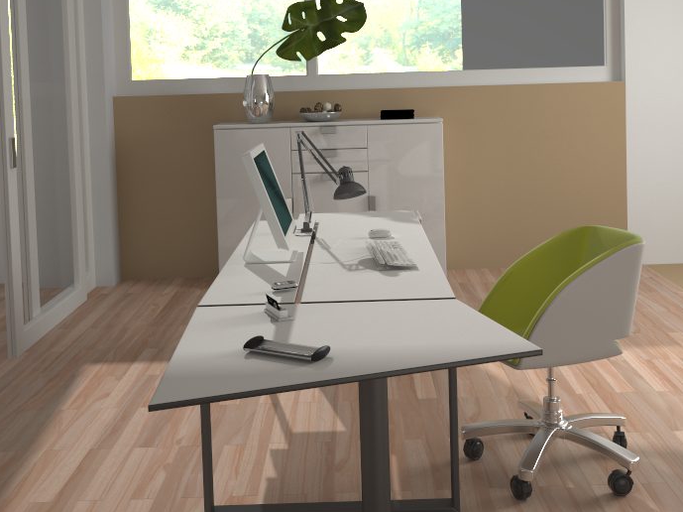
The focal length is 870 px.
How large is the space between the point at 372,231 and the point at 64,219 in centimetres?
245

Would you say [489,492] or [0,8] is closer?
[489,492]

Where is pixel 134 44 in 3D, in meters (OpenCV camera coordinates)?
(-1.48, -1.50, 6.10)

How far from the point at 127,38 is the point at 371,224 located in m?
2.93

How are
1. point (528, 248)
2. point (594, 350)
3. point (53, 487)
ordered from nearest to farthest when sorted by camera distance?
1. point (594, 350)
2. point (53, 487)
3. point (528, 248)

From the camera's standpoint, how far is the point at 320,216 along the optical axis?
4506 mm

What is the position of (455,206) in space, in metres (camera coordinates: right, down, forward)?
(0.81, -0.35, 6.20)

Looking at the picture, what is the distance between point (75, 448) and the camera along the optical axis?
11.5 ft

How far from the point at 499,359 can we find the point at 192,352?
2.53 ft

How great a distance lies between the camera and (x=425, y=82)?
20.1 ft

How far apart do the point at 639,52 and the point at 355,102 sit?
2034 mm

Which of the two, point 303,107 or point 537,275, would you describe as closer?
point 537,275

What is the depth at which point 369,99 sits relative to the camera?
605 cm

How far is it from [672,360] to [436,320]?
219cm

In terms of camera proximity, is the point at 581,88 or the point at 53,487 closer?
the point at 53,487

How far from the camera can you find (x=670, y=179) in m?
6.15

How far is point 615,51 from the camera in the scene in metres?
6.05

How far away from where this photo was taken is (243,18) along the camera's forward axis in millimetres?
6056

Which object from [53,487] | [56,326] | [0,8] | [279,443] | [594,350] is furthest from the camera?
[56,326]

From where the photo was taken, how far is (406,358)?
2189 mm

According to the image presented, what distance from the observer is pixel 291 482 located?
10.4 feet

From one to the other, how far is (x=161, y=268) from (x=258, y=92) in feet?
4.89

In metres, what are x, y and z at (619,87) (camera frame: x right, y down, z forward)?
(1.96, -1.17, 6.02)
